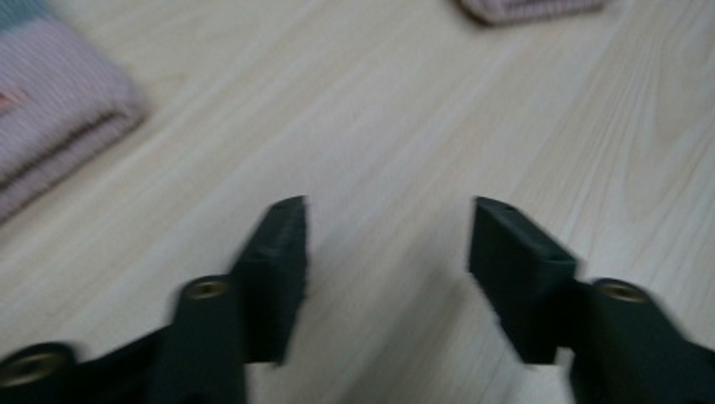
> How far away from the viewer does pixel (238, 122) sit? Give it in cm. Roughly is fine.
14 cm
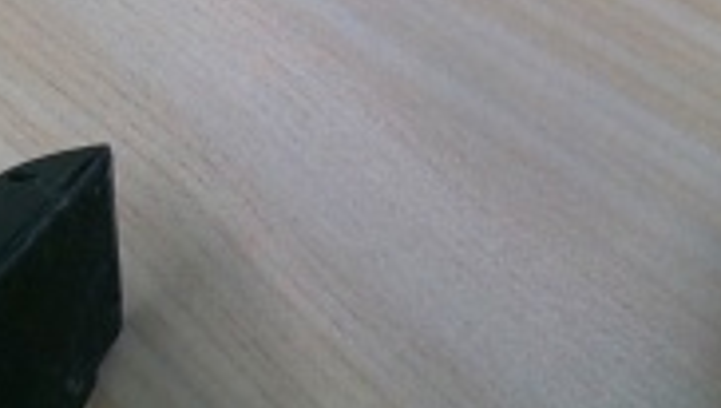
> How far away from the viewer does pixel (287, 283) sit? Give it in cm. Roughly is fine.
11 cm
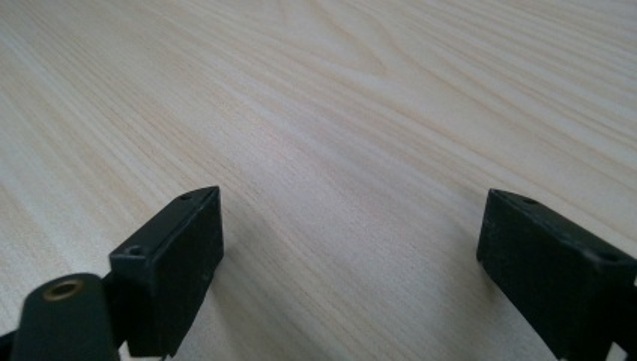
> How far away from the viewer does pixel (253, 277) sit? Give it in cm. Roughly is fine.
10 cm
